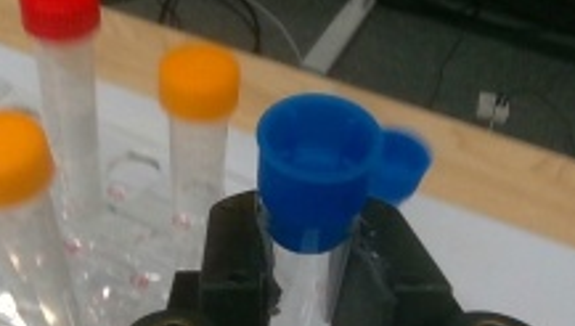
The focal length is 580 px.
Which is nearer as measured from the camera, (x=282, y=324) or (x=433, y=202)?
(x=282, y=324)

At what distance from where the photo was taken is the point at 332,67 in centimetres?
148.9

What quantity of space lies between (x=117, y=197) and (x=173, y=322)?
0.380ft

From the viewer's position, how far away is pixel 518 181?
0.351 metres

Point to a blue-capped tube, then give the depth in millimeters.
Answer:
[313,173], 69 millimeters

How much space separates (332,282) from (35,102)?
0.889 ft

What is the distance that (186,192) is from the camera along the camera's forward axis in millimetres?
169

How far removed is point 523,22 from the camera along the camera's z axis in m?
1.804

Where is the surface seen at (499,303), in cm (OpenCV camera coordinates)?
(9.4, 6.3, 26.0)

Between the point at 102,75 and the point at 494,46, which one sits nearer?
the point at 102,75

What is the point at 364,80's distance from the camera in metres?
1.469

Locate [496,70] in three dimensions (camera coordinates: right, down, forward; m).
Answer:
(0.549, -0.241, 1.592)

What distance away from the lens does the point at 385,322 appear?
7.5cm

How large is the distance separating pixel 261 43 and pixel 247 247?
1487mm

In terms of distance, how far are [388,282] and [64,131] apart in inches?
5.25

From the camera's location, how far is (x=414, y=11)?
5.777ft

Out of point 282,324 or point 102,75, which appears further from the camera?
point 102,75

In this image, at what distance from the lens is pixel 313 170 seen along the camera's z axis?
7.2 cm
